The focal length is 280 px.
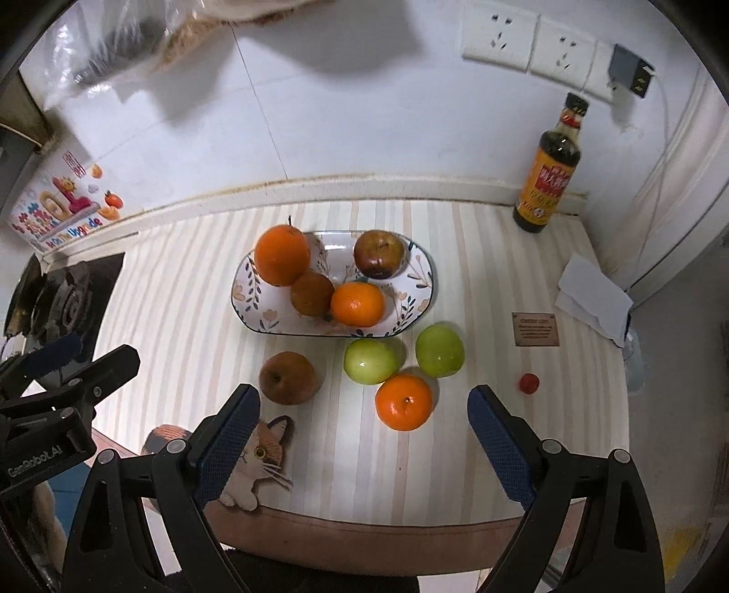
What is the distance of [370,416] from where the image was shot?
0.315 m

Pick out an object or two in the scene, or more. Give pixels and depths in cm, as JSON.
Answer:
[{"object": "striped tabletop", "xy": [192, 292], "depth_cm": 41.5}, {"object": "white tiled wall", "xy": [345, 113], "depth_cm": 31.4}, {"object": "dark bottle", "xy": [549, 171], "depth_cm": 28.6}]

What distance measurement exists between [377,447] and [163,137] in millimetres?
561

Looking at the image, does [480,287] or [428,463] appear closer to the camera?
[428,463]

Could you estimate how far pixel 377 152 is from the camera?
1.235ft

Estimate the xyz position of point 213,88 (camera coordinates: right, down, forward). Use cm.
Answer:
(-20.4, -30.1, 25.3)

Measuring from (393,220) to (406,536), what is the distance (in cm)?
44.3

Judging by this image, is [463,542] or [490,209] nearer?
[463,542]

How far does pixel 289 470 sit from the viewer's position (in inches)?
11.61

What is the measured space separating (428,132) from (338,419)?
39.9 cm

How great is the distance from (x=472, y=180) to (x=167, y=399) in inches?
23.42

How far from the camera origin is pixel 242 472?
0.970 feet

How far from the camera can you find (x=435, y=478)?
0.277 metres

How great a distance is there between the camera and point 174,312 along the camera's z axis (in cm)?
40.3

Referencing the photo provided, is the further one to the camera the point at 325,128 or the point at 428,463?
the point at 325,128

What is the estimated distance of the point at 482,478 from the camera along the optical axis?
0.269m

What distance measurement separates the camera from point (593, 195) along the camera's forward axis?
14.33 inches

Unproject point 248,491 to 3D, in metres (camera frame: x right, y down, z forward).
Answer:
(-0.145, 0.231, 0.285)
